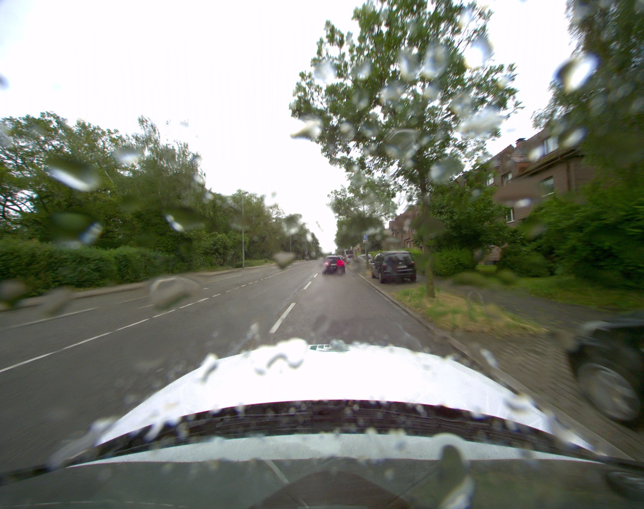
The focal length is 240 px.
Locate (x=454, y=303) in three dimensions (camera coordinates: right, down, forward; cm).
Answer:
(338, 130, 635)

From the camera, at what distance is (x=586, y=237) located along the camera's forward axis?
22.5 ft

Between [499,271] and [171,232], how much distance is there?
24029 mm

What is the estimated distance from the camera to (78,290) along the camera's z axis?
12320 millimetres

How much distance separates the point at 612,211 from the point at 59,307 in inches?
674

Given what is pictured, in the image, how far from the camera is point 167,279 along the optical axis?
61.4 feet

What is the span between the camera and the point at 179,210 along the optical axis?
20.4 metres

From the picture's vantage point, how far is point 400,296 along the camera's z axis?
8141 millimetres

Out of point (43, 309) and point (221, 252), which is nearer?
point (43, 309)

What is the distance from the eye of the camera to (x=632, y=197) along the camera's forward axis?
19.8 feet

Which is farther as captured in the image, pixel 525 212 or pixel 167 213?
pixel 167 213

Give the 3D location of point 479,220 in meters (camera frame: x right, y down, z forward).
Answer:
(7.91, -1.67, 12.43)

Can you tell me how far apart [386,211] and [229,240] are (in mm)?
20093

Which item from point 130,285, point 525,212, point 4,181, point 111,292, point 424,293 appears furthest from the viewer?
point 4,181

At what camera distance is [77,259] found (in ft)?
42.1

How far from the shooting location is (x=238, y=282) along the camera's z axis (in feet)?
47.5

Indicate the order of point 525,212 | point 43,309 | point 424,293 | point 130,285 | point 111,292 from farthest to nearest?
1. point 525,212
2. point 130,285
3. point 111,292
4. point 43,309
5. point 424,293

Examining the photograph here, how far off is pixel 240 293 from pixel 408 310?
6.55m

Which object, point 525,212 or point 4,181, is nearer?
point 525,212

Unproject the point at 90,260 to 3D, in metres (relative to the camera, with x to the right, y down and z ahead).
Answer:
(-12.91, 0.41, 13.16)

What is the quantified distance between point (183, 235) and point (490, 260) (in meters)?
27.0

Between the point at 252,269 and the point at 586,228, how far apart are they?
31.5 metres

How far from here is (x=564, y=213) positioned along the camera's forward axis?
7.95m
